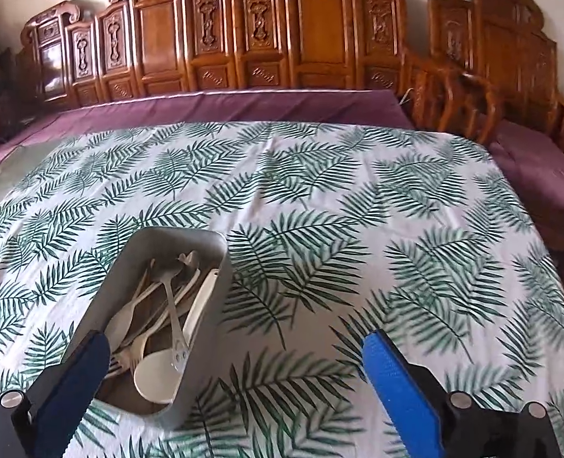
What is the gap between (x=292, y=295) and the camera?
34.0 cm

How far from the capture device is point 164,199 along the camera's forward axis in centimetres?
47.6

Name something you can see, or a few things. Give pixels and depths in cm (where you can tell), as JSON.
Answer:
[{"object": "wooden armchair", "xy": [543, 132]}, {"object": "tray", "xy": [210, 310], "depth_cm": 27.8}, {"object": "utensils", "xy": [156, 378], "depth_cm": 23.6}]

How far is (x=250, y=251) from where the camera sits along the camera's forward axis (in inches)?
15.28

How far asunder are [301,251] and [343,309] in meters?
0.095

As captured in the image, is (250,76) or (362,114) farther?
(250,76)

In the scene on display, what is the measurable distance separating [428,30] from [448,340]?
1.252 metres

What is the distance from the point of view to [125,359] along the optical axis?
26.5cm

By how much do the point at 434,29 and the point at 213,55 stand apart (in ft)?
3.085

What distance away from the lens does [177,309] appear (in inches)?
12.29

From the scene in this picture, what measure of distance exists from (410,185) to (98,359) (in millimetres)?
503

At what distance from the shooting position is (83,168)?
57.6 cm

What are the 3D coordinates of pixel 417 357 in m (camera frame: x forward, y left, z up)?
(0.280, -0.142, -0.126)

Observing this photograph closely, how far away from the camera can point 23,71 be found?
1224 millimetres

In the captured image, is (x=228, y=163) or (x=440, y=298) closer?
(x=440, y=298)

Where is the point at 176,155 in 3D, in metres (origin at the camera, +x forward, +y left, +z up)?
(0.579, 0.203, 0.146)

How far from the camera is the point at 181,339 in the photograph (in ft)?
0.892

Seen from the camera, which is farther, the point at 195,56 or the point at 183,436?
the point at 195,56
